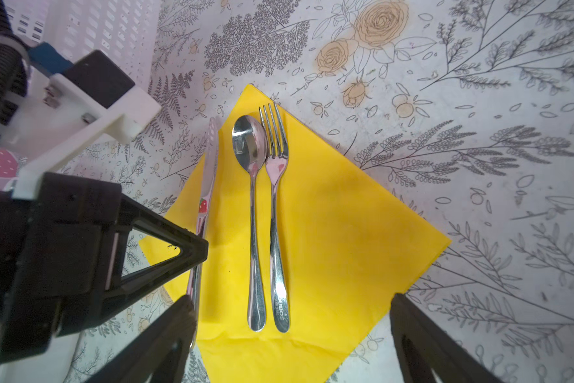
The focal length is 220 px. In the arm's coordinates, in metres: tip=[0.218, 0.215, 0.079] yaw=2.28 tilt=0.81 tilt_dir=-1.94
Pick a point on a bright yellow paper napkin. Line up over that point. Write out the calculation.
Bright yellow paper napkin: at (359, 247)
Going straight down, the gripper lands at: (332, 280)
Error right in the image: about 0.020 m
Error up in the image: about 0.021 m
Image right, in the arm's axes = (cos(yaw), sin(yaw)) = (cos(2.28), sin(2.28)) = (-0.651, 0.759)
Image up, in the arm's axes = (-sin(yaw), cos(yaw)) = (-0.759, -0.651)
Move = error right * image right + error up * image up = 0.020 * (-0.651, 0.759) + 0.021 * (-0.759, -0.651) = (-0.029, 0.002) m
New position = tip + move = (0.218, 0.215) + (-0.029, 0.002) = (0.189, 0.217) m
Length of the move = sqrt((-0.029)^2 + 0.002^2) = 0.029 m
Lined up to begin with (within 0.02 m)? 0.029 >= 0.02, so no
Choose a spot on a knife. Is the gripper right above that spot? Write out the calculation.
Knife: at (210, 164)
Going straight down, the gripper lands at: (332, 280)
Error right in the image: about -0.116 m
Error up in the image: about 0.094 m
Image right, in the arm's axes = (cos(yaw), sin(yaw)) = (cos(2.28), sin(2.28)) = (-0.651, 0.759)
Image up, in the arm's axes = (-sin(yaw), cos(yaw)) = (-0.759, -0.651)
Move = error right * image right + error up * image up = -0.116 * (-0.651, 0.759) + 0.094 * (-0.759, -0.651) = (0.004, -0.149) m
New position = tip + move = (0.218, 0.215) + (0.004, -0.149) = (0.222, 0.066) m
Length of the move = sqrt(0.004^2 + (-0.149)^2) = 0.149 m
Lined up (within 0.02 m)? 0.149 >= 0.02, so no
